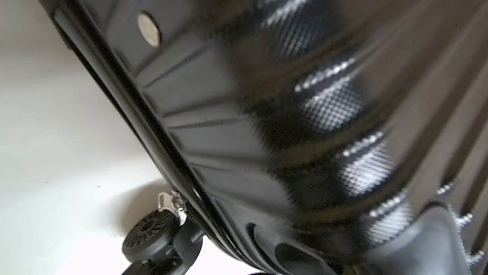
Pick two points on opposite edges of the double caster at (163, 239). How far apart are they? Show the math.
True size ≈ 5.9 cm
Edge pixels: (139, 220), (192, 263)
Size in the image = √((192 − 139)² + (263 − 220)²) = 68 px
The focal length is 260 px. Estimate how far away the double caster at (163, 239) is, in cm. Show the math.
Distance from the camera = focal length × true size / size in the image = 260 × 5.9 / 68 = 22.6 cm
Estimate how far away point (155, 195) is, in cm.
25.3
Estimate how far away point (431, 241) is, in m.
0.088
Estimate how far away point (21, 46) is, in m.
0.202
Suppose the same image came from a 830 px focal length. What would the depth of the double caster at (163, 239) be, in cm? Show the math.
Distance from the camera = focal length × true size / size in the image = 830 × 5.9 / 68 = 72.0 cm
